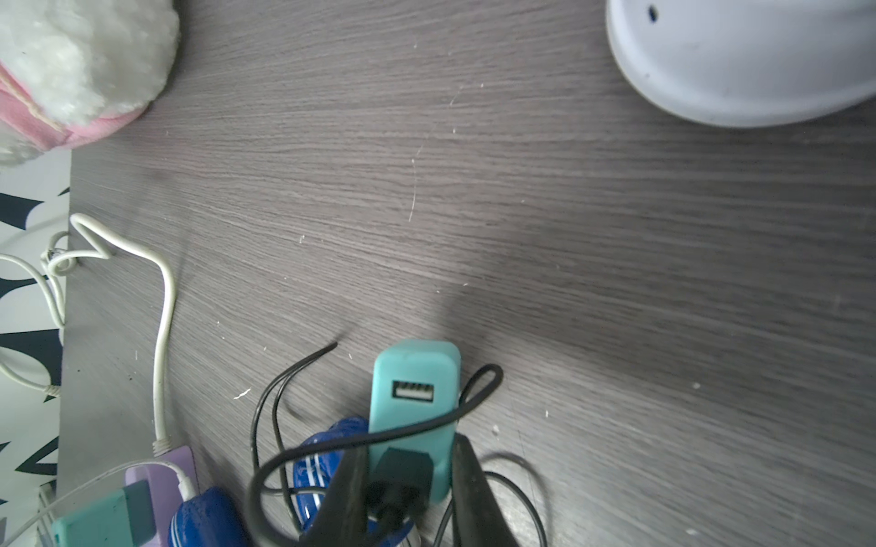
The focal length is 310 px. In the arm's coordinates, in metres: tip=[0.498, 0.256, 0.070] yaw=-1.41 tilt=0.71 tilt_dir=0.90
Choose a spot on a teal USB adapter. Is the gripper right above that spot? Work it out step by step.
Teal USB adapter: at (414, 408)
Going straight down, the gripper lands at: (425, 450)
Offset right in the picture ≈ 0.000 m
Offset up in the picture ≈ 0.014 m
Picture right, in the arm's axes = (cos(yaw), sin(yaw)) = (cos(-1.41), sin(-1.41)) = (0.160, -0.987)
Picture up, in the arm's axes = (-sin(yaw), cos(yaw)) = (0.987, 0.160)
Move = offset right × picture right + offset up × picture up = 0.000 × (0.160, -0.987) + 0.014 × (0.987, 0.160) = (0.014, 0.002) m
New position = tip + move = (0.498, 0.256) + (0.014, 0.002) = (0.512, 0.258) m
Length of the move = √(0.014² + 0.002²) = 0.014 m
Lined up (within 0.02 m)? 0.014 < 0.02, so yes
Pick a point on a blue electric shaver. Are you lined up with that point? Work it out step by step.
Blue electric shaver: at (312, 472)
Going straight down, the gripper lands at: (425, 450)
Offset right in the picture ≈ -0.077 m
Offset up in the picture ≈ -0.040 m
Picture right, in the arm's axes = (cos(yaw), sin(yaw)) = (cos(-1.41), sin(-1.41)) = (0.160, -0.987)
Picture up, in the arm's axes = (-sin(yaw), cos(yaw)) = (0.987, 0.160)
Move = offset right × picture right + offset up × picture up = -0.077 × (0.160, -0.987) + (-0.040) × (0.987, 0.160) = (-0.052, 0.070) m
New position = tip + move = (0.498, 0.256) + (-0.052, 0.070) = (0.446, 0.326) m
Length of the move = √((-0.052)² + 0.070²) = 0.087 m
Lined up (within 0.02 m)? 0.087 ≥ 0.02, so no
